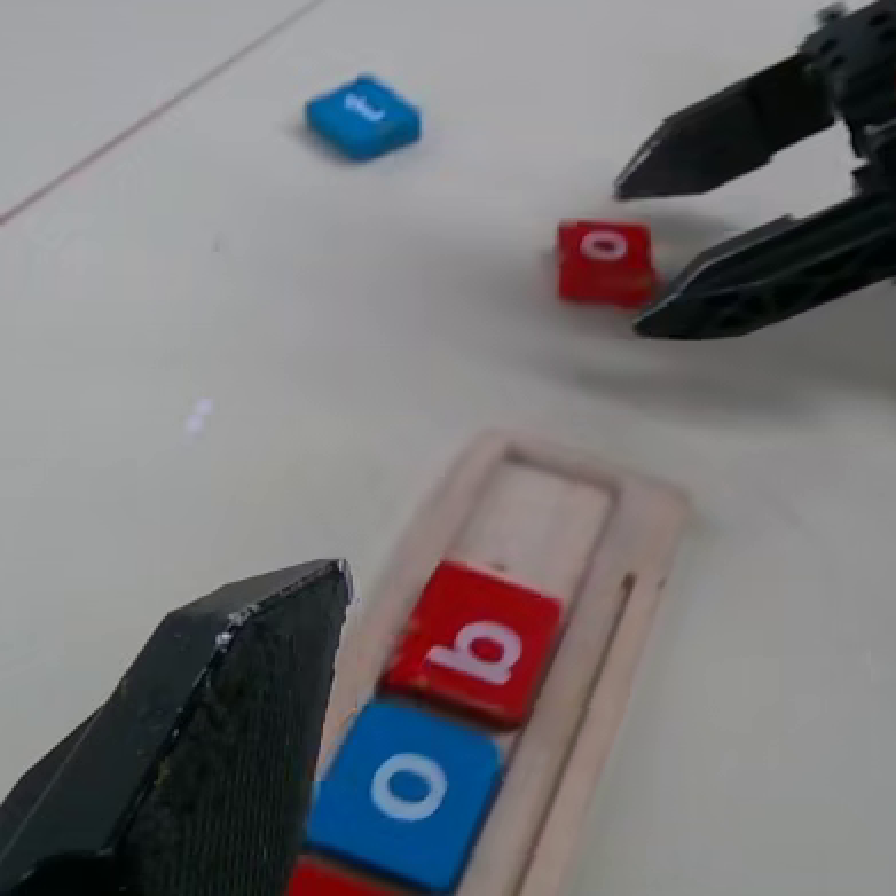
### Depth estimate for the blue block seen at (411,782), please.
0.18 m

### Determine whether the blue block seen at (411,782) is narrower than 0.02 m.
no

